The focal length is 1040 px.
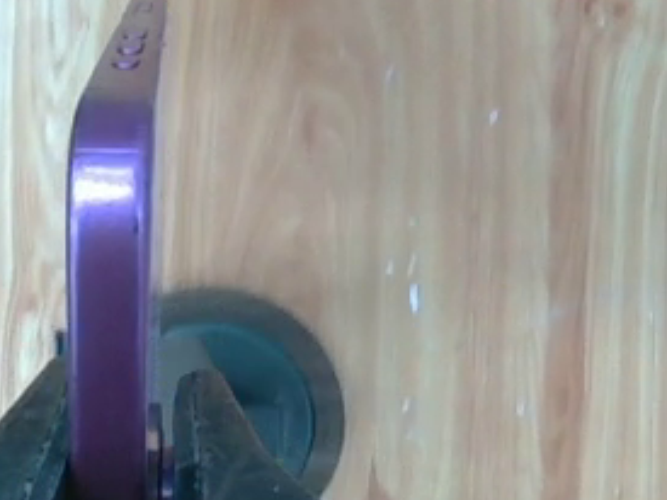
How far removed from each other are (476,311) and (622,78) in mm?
97

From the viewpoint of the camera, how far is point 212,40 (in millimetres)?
373

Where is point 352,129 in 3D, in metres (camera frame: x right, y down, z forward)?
(0.005, -0.043, 0.378)

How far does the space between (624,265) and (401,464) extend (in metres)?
0.106

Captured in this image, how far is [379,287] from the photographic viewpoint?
37.8 cm

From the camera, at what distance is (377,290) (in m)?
0.378

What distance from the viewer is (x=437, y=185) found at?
381mm

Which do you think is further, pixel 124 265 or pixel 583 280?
pixel 583 280

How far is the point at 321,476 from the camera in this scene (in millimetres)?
370

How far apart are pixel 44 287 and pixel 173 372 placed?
58mm

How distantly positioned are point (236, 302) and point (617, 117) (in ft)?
0.491

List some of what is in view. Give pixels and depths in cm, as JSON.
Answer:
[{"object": "purple phone", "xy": [107, 229], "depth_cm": 9.2}]

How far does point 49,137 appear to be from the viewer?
0.367m

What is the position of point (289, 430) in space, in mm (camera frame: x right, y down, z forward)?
(-16, 61, 354)

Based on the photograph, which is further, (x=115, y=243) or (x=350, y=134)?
(x=350, y=134)

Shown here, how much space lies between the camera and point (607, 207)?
15.23 inches

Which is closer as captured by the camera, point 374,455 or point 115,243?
point 115,243

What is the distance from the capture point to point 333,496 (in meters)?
0.376
